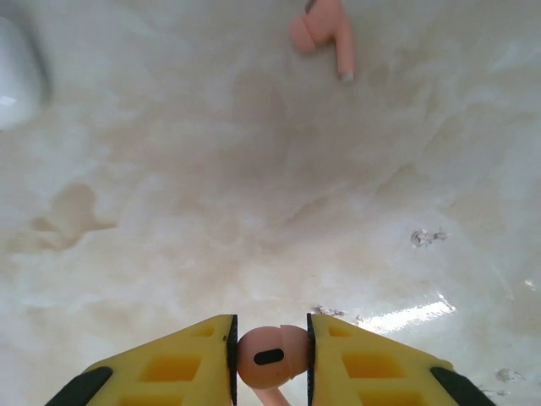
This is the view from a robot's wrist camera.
The white rounded case at pixel 13,71 appears at a camera distance of thirteen centimetres.
The spot at 83,172 appears at a camera distance of fifteen centimetres.
The spot at 352,93 appears at a camera distance of thirteen centimetres.
The spot at 308,349 appears at a camera distance of eight centimetres.
The small pink stemmed earbud at pixel 269,358 appears at a camera distance of eight centimetres.
